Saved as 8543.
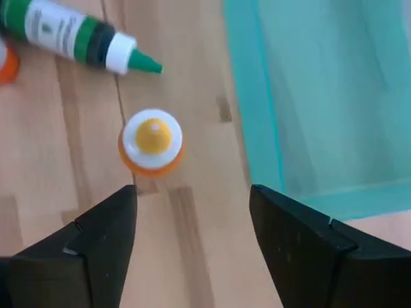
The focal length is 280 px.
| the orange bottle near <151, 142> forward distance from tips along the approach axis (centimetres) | 1.8 |
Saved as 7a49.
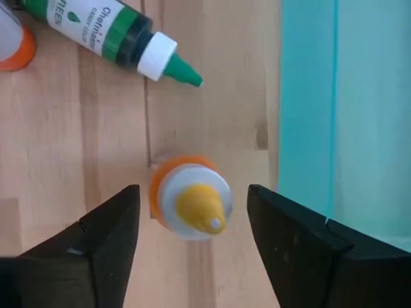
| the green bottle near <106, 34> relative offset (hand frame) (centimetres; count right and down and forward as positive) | (-4.9, -6.4, 7.4) |
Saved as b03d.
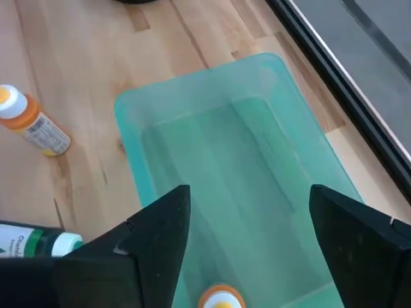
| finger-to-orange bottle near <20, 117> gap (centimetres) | 24.8 |
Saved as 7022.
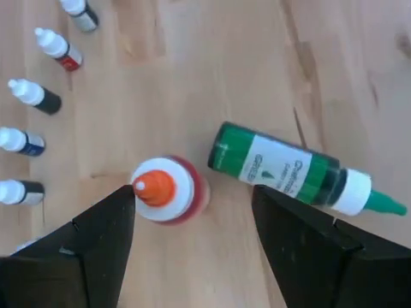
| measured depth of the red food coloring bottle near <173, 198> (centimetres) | 11.5 |
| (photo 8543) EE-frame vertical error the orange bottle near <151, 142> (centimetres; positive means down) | -1.8 |
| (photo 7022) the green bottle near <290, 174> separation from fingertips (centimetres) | 8.2 |
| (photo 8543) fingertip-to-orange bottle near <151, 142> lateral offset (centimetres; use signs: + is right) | -2.0 |
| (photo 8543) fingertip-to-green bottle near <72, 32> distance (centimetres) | 15.1 |
